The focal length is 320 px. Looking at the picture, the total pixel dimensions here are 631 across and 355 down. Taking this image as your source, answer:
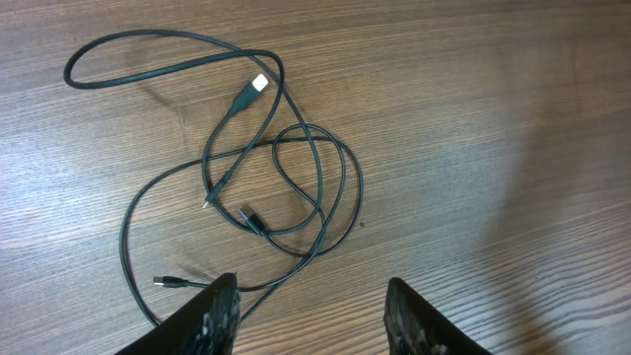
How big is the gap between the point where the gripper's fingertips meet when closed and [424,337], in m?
0.04

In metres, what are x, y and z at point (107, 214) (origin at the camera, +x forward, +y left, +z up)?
(0.285, 0.187, -0.032)

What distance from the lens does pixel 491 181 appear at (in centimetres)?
37.5

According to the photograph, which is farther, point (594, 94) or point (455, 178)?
point (594, 94)

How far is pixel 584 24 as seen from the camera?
415mm

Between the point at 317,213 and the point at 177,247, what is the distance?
0.14 meters

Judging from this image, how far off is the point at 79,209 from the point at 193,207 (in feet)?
0.32

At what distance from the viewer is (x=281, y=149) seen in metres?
0.32

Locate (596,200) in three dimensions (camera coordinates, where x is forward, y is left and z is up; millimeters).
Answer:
(411, -366, -29)

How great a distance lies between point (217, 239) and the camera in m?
0.30

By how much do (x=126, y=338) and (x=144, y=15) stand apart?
0.30m

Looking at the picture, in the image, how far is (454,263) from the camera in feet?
1.19

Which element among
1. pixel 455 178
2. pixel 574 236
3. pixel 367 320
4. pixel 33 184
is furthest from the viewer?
pixel 574 236

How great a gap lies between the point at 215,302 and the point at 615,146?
551 millimetres

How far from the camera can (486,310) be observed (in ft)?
1.21

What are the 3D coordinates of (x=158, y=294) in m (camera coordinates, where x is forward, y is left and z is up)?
(0.292, 0.145, -0.107)

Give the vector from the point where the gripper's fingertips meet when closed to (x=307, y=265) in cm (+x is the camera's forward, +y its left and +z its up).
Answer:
(22.9, 0.8, -5.5)

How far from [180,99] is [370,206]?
0.22 meters

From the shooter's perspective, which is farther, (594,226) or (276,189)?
(594,226)

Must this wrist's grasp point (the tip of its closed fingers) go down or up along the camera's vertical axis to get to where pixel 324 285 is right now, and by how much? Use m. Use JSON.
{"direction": "down", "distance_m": 0.076}

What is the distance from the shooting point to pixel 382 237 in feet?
1.12

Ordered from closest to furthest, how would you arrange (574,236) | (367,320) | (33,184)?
(33,184) → (367,320) → (574,236)

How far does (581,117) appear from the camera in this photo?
0.41 m

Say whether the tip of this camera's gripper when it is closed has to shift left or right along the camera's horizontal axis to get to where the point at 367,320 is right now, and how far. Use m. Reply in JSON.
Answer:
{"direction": "right", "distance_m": 0.055}

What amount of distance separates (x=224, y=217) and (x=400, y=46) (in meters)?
0.26

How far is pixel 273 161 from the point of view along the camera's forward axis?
319 mm
